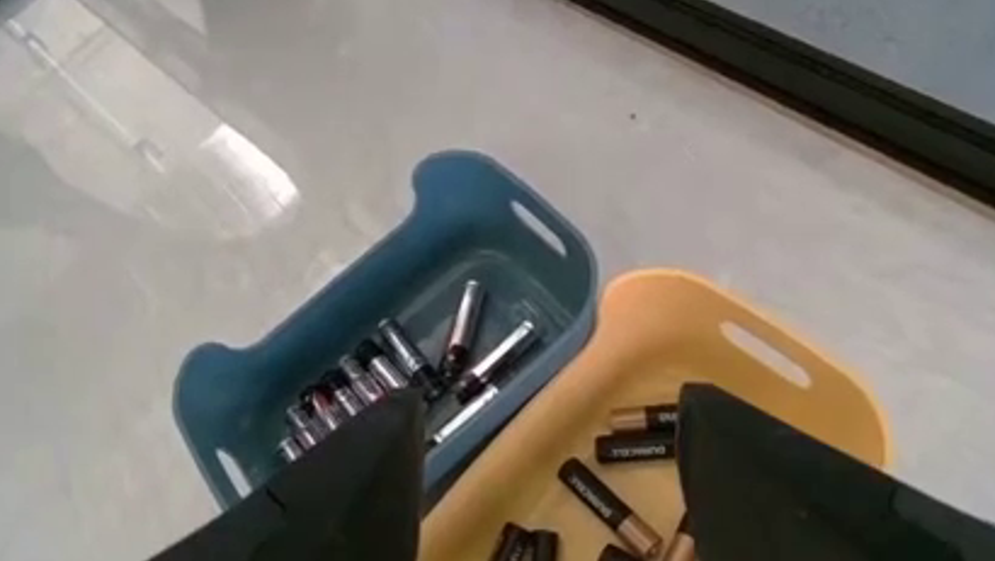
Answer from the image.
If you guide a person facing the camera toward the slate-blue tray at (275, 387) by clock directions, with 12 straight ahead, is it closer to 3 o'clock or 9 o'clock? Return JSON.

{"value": "3 o'clock"}

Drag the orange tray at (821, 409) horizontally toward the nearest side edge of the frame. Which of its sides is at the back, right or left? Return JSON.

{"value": "left"}

